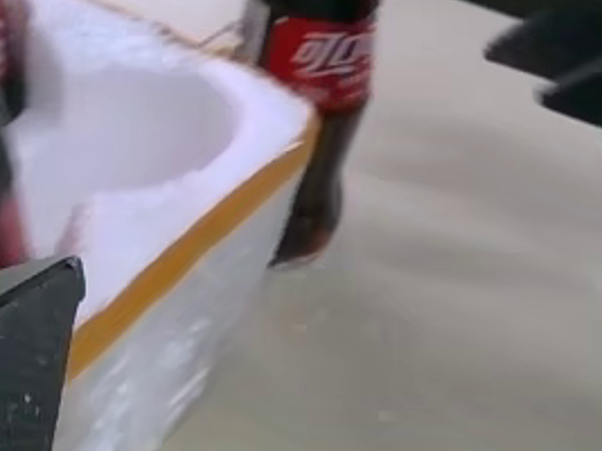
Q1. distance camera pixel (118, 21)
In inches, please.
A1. around 11.5 in

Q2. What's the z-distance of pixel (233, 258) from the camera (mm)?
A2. around 255 mm

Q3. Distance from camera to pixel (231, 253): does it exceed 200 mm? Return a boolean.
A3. true

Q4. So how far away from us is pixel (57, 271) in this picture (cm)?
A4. around 9.5 cm

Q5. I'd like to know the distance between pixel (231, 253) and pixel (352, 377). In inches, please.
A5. around 3.6 in

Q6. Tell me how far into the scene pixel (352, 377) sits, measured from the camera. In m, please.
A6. around 0.319 m

